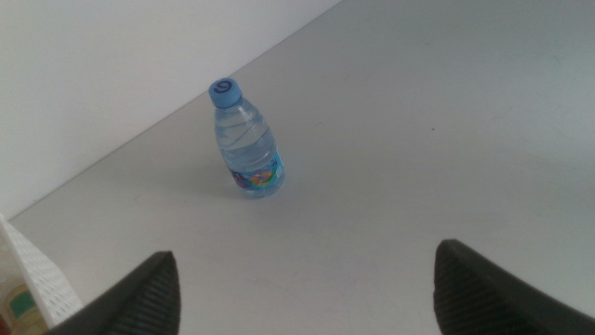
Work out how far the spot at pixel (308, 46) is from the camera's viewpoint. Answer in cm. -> 73.8 centimeters
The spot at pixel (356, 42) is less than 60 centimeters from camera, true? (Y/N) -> N
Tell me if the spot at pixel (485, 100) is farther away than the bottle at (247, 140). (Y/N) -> Y
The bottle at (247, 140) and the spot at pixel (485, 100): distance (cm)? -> 32.7 centimeters
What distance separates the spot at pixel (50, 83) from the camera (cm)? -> 54.4 centimeters
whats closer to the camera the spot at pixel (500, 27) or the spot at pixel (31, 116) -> the spot at pixel (31, 116)
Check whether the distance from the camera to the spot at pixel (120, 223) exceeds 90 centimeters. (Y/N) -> N
